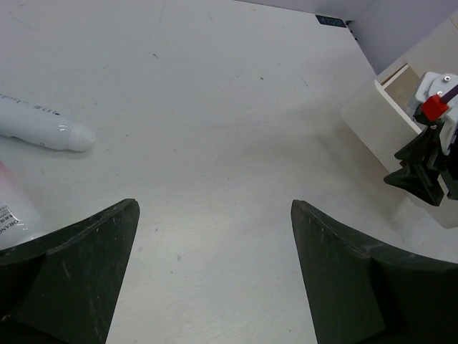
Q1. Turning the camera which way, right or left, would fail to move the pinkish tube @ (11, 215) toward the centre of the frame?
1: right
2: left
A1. 1: right

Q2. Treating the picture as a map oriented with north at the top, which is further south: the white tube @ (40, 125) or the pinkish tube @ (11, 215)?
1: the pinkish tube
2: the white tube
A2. 1: the pinkish tube

